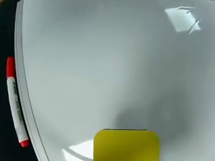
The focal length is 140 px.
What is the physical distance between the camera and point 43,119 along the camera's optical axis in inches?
6.74

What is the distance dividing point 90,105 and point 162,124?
91 mm

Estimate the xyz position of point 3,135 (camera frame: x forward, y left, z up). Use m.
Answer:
(0.174, 0.174, -0.075)

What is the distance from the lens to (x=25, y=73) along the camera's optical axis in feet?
0.629

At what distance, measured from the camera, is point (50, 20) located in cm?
21.2

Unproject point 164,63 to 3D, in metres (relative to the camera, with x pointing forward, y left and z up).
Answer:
(0.176, -0.074, 0.025)

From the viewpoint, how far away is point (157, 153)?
3.20 inches

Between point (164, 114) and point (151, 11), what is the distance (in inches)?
6.27

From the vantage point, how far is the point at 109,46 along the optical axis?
18.8 centimetres

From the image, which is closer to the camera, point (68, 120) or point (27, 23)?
point (68, 120)

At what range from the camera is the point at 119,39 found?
0.622 feet

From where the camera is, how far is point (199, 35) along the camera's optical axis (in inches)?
7.25

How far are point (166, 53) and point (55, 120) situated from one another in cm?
16.9

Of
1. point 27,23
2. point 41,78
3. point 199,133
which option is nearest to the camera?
point 199,133

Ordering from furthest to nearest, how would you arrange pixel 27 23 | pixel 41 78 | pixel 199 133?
pixel 27 23
pixel 41 78
pixel 199 133

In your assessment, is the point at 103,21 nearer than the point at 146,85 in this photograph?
No

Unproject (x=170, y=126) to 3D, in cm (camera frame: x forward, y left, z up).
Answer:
(15.5, -7.8, -5.4)

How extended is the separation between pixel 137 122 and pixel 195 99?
0.085 meters

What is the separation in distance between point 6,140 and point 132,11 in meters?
0.281

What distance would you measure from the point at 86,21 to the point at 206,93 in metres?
0.201

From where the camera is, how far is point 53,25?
20.8 cm

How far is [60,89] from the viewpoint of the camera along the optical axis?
7.03 inches

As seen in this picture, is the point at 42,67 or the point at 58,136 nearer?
the point at 58,136
